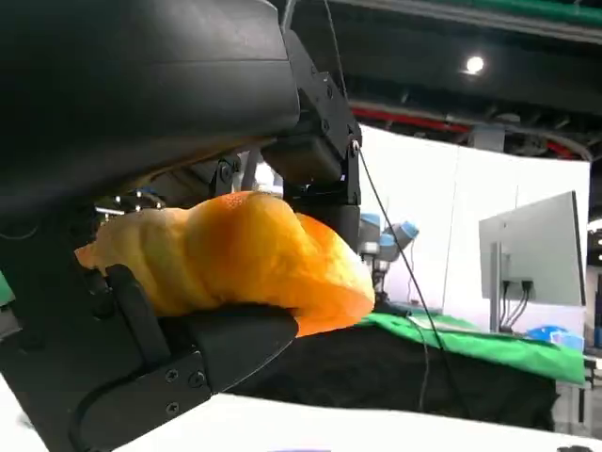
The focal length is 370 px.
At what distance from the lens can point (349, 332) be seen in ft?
2.585

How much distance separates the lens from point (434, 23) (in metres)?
3.331

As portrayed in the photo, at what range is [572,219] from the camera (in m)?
1.147

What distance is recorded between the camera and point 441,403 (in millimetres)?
759

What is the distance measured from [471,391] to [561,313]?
142.7cm

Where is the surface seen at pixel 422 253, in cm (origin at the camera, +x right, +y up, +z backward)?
(65.6, -14.9, -208.4)

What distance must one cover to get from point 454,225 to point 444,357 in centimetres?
149.8

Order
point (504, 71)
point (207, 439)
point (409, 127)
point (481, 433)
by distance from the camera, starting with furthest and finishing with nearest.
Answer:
point (409, 127) → point (504, 71) → point (481, 433) → point (207, 439)

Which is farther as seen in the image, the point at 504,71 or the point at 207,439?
the point at 504,71

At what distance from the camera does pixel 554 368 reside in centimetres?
75.6

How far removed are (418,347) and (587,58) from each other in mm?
4107

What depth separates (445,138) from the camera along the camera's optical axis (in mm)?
4559

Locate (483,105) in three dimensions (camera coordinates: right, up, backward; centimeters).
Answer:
(198.9, 137.1, -413.5)

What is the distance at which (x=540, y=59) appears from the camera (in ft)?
11.646

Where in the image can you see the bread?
[236, 265]

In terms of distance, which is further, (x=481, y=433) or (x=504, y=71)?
(x=504, y=71)

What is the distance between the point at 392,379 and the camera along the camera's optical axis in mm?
767

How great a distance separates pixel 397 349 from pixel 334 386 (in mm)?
153
